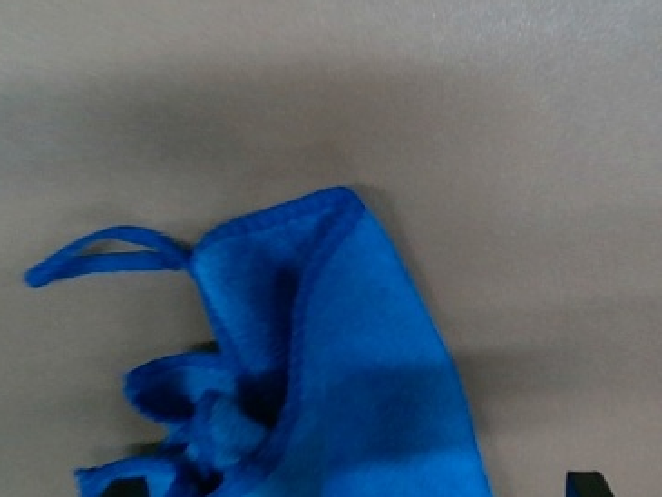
<question>Where in the image can you see the cloth? It may not be in the frame, in which case answer "skip".</question>
<answer>(347, 467)</answer>
<question>Tell me the distance between the camera and pixel (120, 149).</question>
<answer>21.3 centimetres</answer>
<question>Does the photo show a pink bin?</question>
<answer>No</answer>
<question>How far away from the viewer does pixel (211, 343) sit?</question>
<answer>22.7 centimetres</answer>
